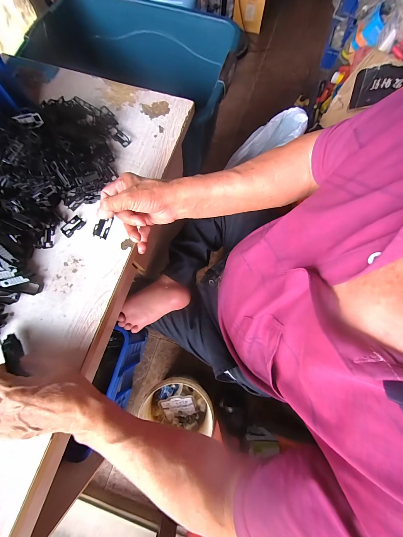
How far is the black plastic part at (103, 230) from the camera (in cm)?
33.3
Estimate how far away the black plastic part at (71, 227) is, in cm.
38.7
